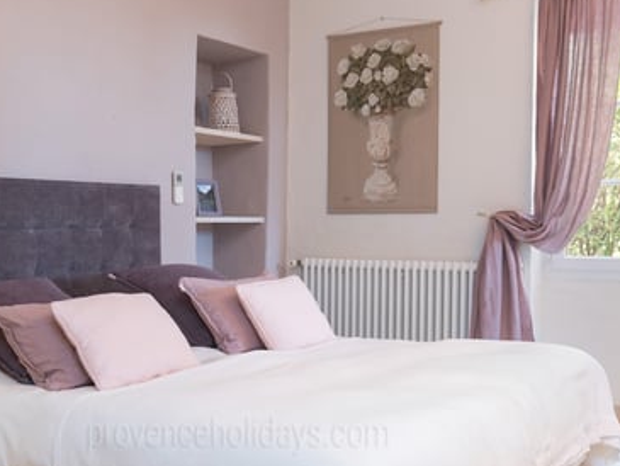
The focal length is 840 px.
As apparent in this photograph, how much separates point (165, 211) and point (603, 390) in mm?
2236

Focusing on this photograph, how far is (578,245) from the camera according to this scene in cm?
466

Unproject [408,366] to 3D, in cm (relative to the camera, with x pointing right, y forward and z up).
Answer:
(32, 279, -44)

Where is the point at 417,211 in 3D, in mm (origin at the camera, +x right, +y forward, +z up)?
(606, 4901, 119)

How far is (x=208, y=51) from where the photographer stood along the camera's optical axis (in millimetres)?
4898

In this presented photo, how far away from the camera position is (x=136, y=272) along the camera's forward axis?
138 inches

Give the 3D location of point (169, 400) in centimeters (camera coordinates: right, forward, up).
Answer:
(-37, 217, -44)

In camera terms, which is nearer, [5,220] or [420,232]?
[5,220]

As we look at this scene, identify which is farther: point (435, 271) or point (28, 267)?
point (435, 271)

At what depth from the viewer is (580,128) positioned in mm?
4418

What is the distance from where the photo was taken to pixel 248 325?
331 cm

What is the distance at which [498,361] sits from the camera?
9.35 feet

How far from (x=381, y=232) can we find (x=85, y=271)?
1.97 meters

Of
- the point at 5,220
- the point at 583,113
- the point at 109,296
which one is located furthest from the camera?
the point at 583,113

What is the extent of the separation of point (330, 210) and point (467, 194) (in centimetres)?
86

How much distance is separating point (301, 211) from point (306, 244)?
20cm

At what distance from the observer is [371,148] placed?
4.97 meters

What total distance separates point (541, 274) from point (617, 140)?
0.80 metres

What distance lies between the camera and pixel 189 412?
2.06m

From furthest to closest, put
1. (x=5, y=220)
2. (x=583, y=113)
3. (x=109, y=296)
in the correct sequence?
1. (x=583, y=113)
2. (x=5, y=220)
3. (x=109, y=296)

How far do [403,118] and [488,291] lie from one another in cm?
113

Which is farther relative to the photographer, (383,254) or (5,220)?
(383,254)

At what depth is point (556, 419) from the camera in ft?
8.69
